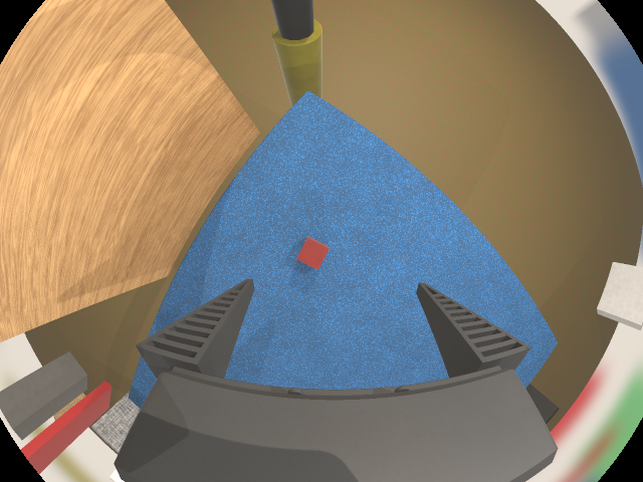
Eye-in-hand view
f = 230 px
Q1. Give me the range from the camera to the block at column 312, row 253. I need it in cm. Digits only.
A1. 29.4

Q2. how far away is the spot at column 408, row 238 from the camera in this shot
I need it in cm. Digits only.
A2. 32.4

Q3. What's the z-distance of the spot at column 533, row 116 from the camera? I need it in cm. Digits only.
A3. 92.8

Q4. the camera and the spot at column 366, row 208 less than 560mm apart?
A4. Yes

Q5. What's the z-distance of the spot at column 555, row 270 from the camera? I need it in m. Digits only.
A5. 1.012

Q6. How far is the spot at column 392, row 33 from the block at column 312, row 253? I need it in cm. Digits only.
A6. 145.1

